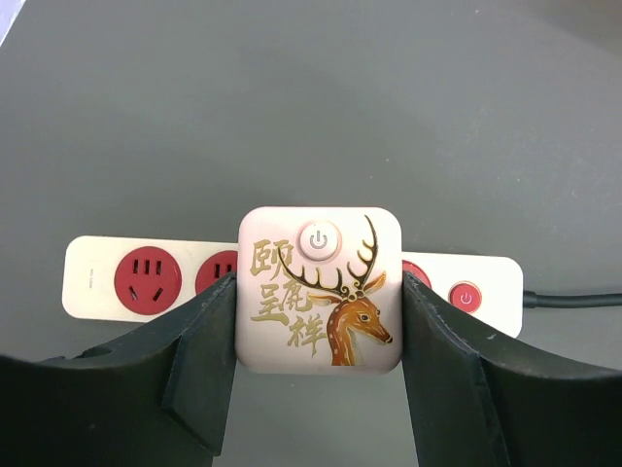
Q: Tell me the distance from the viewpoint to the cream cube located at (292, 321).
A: 123 millimeters
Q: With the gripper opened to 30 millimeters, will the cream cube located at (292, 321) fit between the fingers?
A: No
